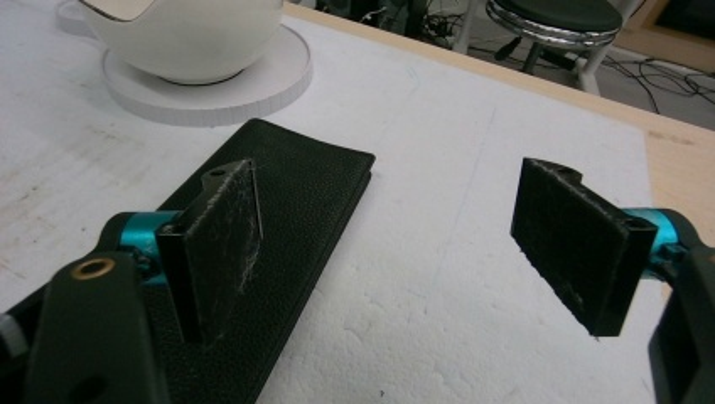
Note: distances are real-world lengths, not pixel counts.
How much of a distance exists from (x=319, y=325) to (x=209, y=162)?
0.12 metres

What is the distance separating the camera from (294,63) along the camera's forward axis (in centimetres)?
31.3

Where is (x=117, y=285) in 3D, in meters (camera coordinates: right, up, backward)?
(-0.042, -0.015, -0.063)

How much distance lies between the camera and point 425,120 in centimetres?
29.6

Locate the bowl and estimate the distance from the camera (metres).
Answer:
(184, 32), 0.221 metres

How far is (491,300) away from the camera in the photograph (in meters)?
0.19

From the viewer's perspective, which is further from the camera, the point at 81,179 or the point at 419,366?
the point at 81,179

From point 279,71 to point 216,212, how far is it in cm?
24.2

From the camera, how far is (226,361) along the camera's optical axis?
147mm

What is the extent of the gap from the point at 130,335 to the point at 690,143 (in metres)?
0.45

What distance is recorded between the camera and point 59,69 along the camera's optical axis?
296 millimetres

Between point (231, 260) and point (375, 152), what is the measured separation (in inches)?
7.23

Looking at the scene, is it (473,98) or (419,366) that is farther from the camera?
(473,98)

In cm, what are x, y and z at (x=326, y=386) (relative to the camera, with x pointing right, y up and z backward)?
(-1.3, -8.0, -15.8)

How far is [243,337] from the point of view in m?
0.15

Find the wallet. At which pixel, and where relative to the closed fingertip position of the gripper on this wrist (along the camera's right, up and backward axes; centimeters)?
[295,219], offset (-4.1, -0.3, -8.3)

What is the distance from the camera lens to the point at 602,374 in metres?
0.17

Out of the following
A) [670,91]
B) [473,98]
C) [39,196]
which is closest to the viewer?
[39,196]

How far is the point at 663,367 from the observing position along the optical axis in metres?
0.07
